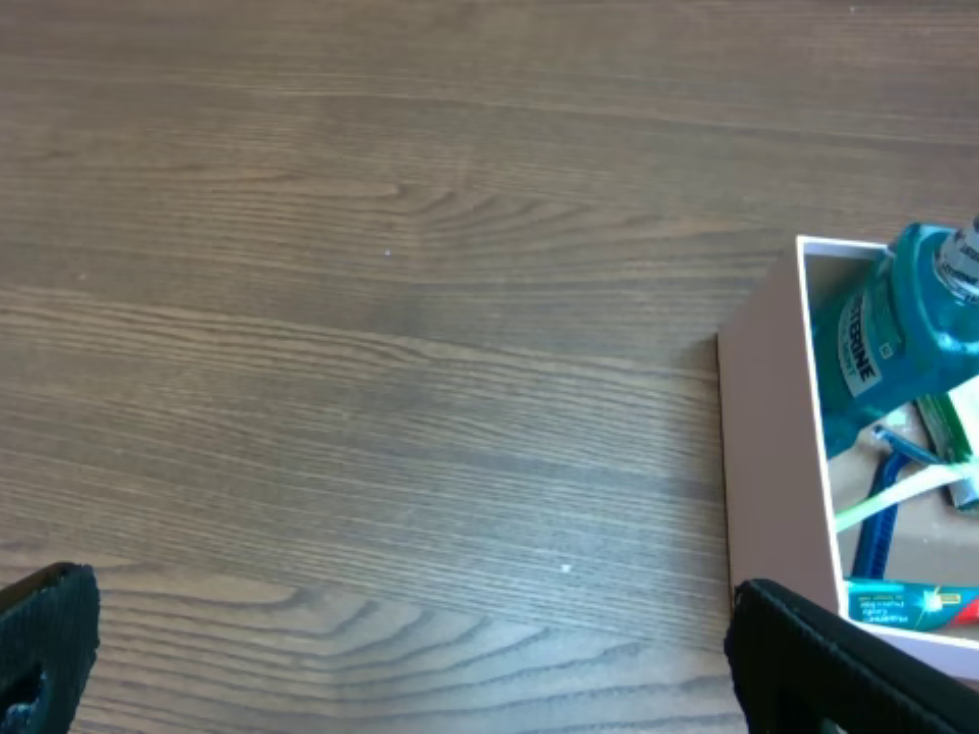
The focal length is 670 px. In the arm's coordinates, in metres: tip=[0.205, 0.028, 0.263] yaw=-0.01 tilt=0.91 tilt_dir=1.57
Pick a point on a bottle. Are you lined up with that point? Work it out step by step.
Bottle: pixel (904, 329)
Going straight down, the gripper lands at: (411, 668)
Error right in the picture: about 0.212 m
Error up in the picture: about 0.129 m
Picture right, in the arm's axes = (cos(yaw), sin(yaw)) = (cos(-0.01), sin(-0.01)) = (1.000, -0.010)
Picture up, in the arm's axes = (-sin(yaw), cos(yaw)) = (0.010, 1.000)
Move = error right * picture right + error up * picture up = 0.212 * (1.000, -0.010) + 0.129 * (0.010, 1.000) = (0.213, 0.127) m
Target = tip + move = (0.205, 0.028) + (0.213, 0.127) = (0.418, 0.155) m
Length of the move = sqrt(0.213^2 + 0.127^2) = 0.248 m
Lined up (within 0.02 m)? 0.248 >= 0.02, so no
